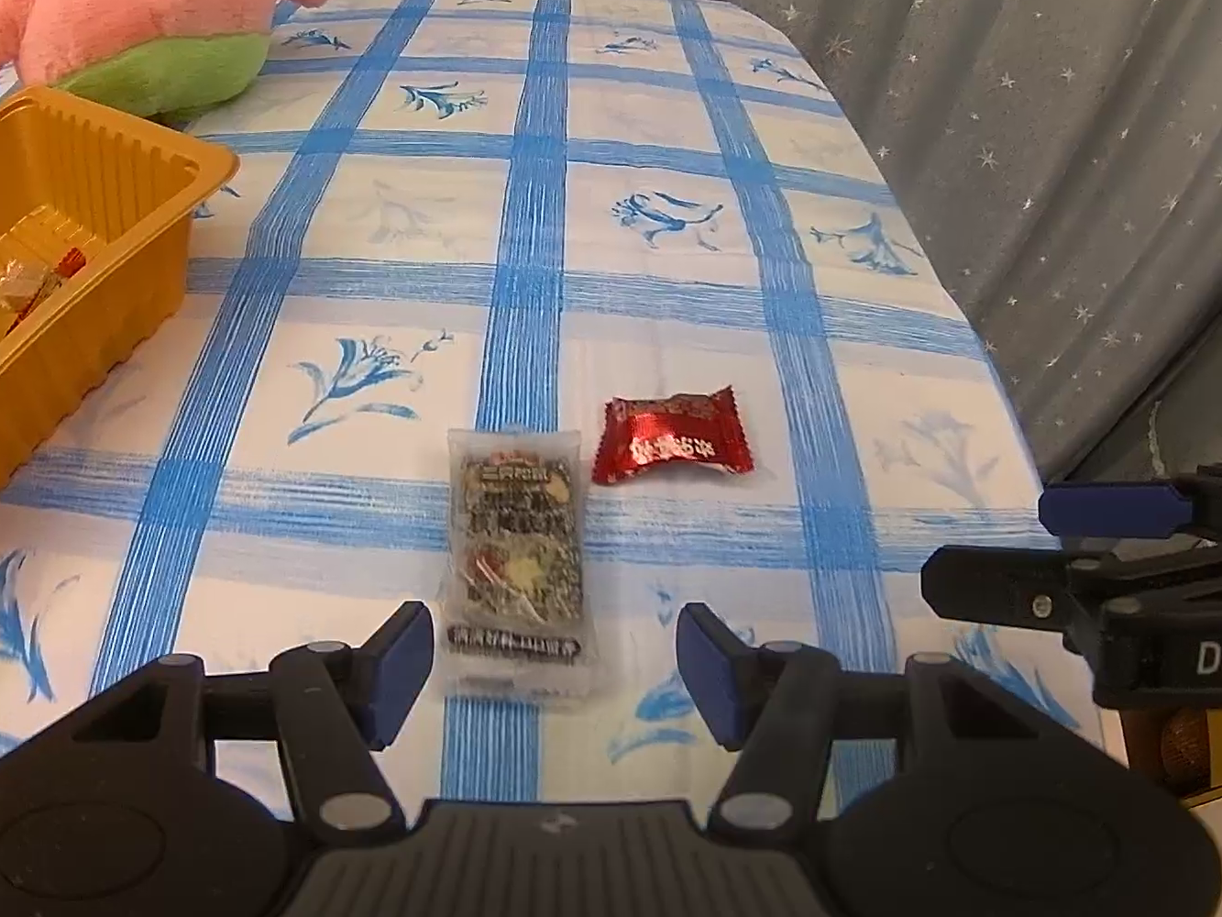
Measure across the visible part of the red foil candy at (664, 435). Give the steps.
Physical size ≈ 5.2 cm
Opposite edges: (599, 441), (745, 429)
Size in pixels = √((745 - 599)² + (441 - 429)²) = 146 px
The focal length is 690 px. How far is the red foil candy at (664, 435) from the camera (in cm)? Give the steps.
Distance from the camera = focal length × physical size / size in pixels = 690 × 5.2 / 146 = 24.6 cm
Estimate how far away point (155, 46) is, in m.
0.276
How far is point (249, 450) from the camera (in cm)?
22.7
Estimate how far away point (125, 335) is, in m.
0.233
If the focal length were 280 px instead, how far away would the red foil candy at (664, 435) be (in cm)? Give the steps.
Distance from the camera = focal length × physical size / size in pixels = 280 × 5.2 / 146 = 10.0 cm
